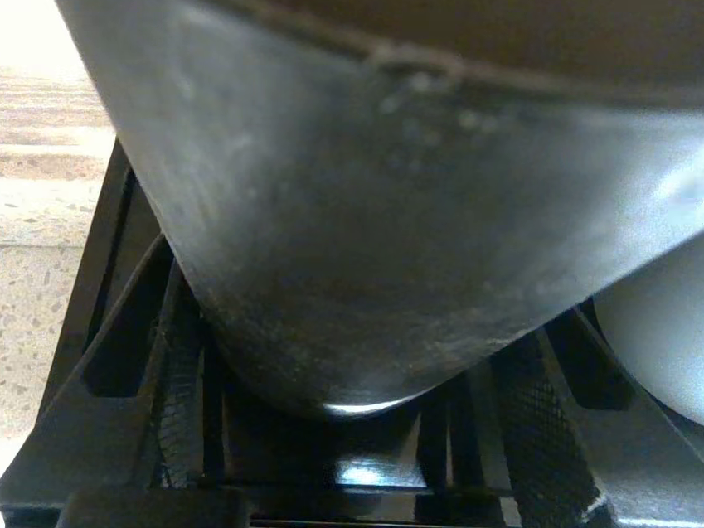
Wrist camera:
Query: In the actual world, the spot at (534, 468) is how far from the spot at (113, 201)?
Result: 12.4cm
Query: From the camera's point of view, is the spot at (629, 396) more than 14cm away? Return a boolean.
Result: false
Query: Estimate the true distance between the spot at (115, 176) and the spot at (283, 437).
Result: 8.8cm
